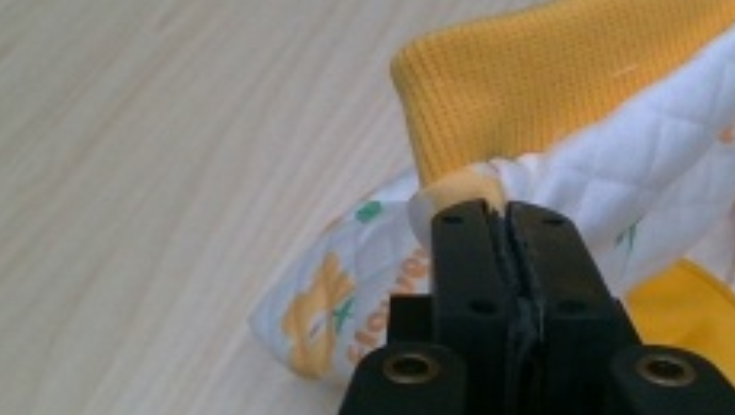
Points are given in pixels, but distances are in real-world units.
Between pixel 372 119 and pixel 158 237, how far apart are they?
86mm

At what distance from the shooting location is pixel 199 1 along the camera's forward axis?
11.93 inches

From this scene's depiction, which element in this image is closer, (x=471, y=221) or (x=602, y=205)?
(x=471, y=221)

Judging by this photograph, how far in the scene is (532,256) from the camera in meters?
0.091

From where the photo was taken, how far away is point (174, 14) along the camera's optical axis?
30.2cm

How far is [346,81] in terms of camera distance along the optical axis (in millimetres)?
267

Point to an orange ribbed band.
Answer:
(592,84)

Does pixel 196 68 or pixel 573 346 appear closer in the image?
pixel 573 346

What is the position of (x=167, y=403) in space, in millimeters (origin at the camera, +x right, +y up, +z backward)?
(-61, -61, -220)

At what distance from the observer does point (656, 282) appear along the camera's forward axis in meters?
0.197

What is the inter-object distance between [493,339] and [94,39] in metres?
0.271

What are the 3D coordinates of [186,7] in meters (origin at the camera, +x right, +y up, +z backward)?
(-0.075, 0.084, -0.302)

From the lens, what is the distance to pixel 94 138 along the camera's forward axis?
0.277 metres

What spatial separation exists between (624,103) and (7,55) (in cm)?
27.2

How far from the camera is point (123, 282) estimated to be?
0.244 metres

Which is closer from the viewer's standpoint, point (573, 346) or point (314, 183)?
point (573, 346)

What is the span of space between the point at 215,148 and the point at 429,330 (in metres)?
0.191

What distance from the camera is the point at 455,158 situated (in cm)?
13.3
